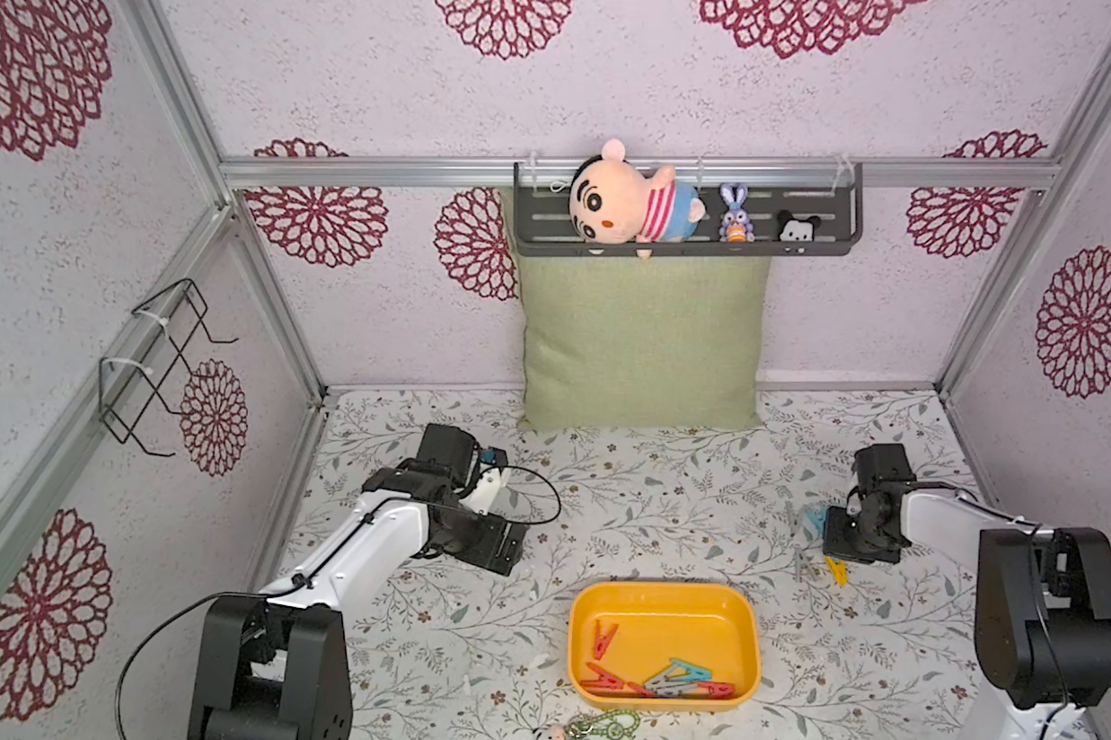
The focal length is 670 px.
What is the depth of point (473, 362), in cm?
124.8
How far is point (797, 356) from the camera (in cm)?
125.6
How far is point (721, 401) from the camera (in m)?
1.100
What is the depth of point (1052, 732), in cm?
55.5
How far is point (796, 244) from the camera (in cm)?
93.6
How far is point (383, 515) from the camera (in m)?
0.603
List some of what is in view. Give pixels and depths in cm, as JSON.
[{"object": "yellow plastic storage box", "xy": [715, 626], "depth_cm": 93.5}, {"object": "red clothespin in box", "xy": [602, 641], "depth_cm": 91.9}, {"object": "small blue bunny figure", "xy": [736, 227], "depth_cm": 91.5}, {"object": "pink boy plush doll", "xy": [612, 201], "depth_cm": 85.7}, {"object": "black white mouse figure", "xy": [790, 229], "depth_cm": 93.6}, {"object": "green square pillow", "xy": [610, 342], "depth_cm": 103.4}]
